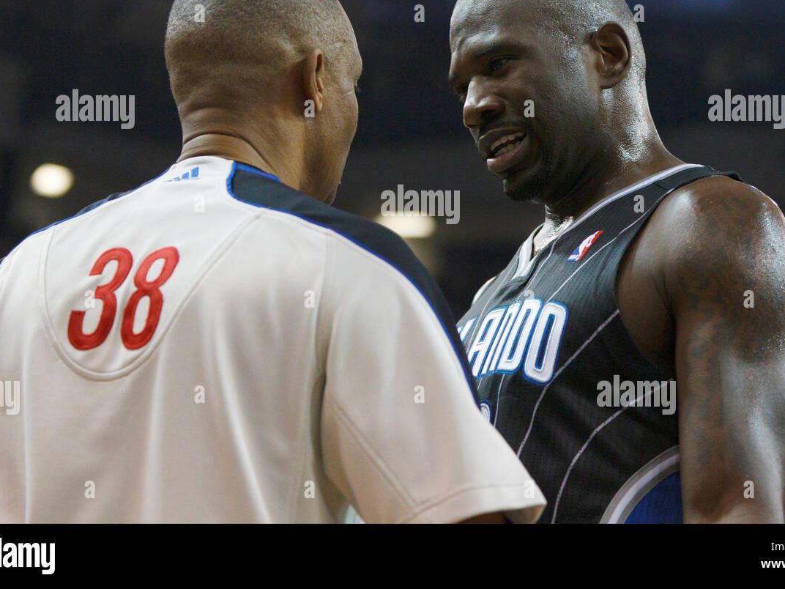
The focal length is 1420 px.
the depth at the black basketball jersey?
~1.38m.
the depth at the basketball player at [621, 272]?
~1.39m.
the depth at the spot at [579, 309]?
~1.40m.
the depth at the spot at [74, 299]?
~1.11m.
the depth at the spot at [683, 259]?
~1.31m.
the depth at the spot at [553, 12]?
~1.58m.
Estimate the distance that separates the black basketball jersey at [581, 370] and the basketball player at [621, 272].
~0.10m.
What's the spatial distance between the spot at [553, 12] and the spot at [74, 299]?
~0.70m.
